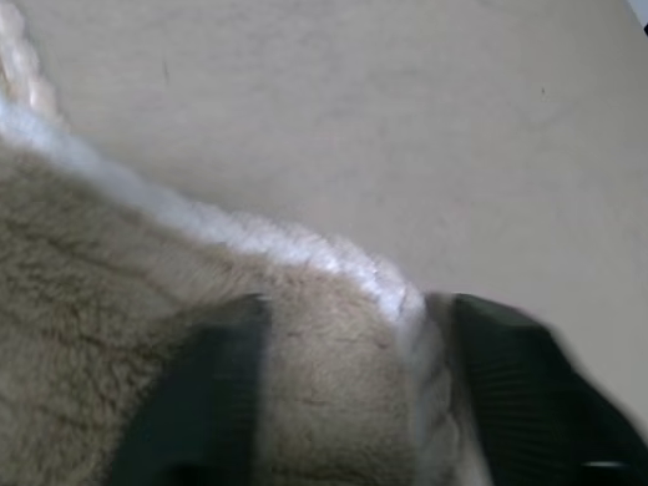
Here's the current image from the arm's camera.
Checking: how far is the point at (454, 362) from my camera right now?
about 102 mm
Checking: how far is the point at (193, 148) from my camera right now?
about 109 mm
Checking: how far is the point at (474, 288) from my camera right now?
about 104 mm
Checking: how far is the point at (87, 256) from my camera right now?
about 88 mm
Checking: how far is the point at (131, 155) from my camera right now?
about 103 mm
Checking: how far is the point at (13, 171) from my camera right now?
about 90 mm
